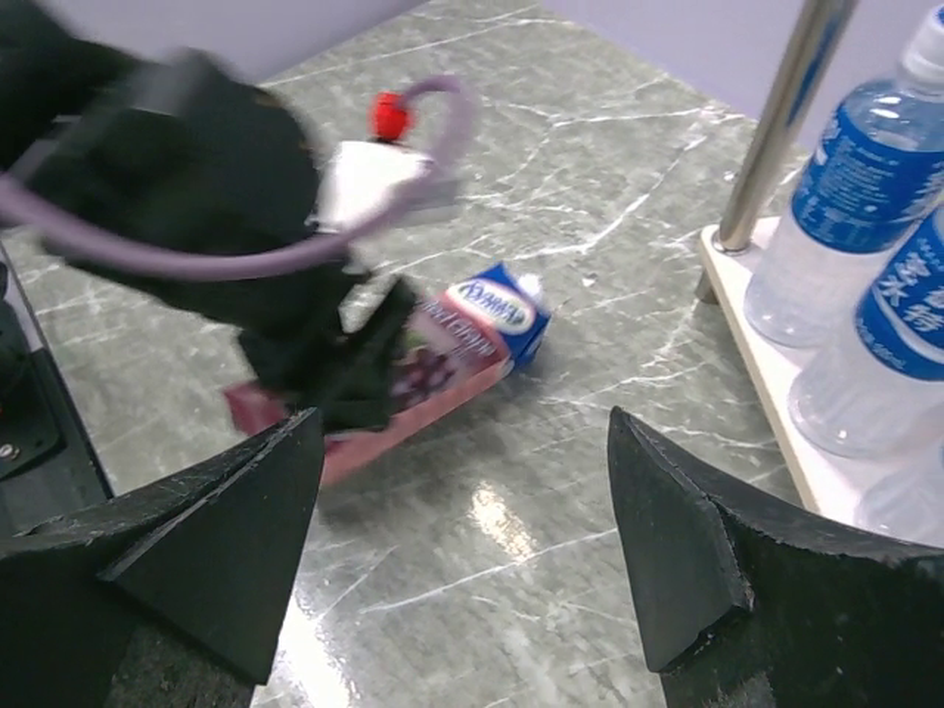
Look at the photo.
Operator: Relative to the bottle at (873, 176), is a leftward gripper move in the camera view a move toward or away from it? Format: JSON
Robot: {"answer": "away from"}
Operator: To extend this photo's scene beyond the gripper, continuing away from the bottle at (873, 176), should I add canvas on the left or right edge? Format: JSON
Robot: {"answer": "left"}
